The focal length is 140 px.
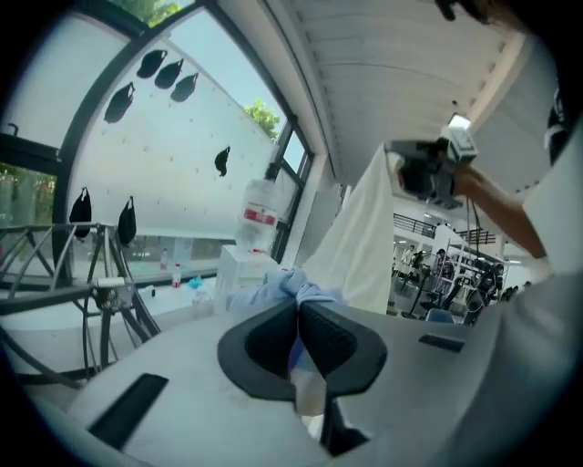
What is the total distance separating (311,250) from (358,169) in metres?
2.314

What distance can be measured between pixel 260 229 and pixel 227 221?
712 mm

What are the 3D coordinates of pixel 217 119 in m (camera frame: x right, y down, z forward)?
(-0.635, -0.917, 0.844)

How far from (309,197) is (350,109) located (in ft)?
5.090

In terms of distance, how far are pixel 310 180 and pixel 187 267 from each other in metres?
2.316

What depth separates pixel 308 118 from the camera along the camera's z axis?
158.5 cm

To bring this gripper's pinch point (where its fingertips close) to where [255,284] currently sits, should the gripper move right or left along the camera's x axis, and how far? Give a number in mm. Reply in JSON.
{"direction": "left", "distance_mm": 261}

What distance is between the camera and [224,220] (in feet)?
4.216

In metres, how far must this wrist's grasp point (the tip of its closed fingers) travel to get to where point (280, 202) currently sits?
0.825

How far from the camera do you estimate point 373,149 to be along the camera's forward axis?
211.3cm

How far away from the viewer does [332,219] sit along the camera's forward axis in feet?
7.530

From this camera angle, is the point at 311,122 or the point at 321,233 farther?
the point at 321,233

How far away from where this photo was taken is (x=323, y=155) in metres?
2.431

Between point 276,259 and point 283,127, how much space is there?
7.066 ft

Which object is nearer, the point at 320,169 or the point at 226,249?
the point at 226,249

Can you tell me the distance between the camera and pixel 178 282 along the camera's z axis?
0.822 m

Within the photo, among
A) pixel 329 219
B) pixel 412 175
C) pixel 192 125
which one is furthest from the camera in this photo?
pixel 329 219

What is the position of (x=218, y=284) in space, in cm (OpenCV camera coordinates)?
(-55.1, 37.1, 87.4)

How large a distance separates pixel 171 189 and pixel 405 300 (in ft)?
14.817

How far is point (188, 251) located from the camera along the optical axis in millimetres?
1022

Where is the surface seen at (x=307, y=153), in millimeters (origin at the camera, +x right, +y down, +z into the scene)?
(233, -1502, 2408)

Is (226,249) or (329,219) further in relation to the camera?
(329,219)

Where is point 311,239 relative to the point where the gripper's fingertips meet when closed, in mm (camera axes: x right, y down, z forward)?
(270, 71, 2281)

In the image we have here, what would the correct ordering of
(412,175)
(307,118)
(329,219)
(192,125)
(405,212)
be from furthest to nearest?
(405,212) → (329,219) → (307,118) → (192,125) → (412,175)

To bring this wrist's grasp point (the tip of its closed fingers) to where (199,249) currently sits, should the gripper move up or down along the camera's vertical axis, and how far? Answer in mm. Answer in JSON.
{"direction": "down", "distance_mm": 106}

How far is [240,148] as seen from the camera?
1.156 m

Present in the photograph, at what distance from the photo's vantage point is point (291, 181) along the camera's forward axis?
2178mm
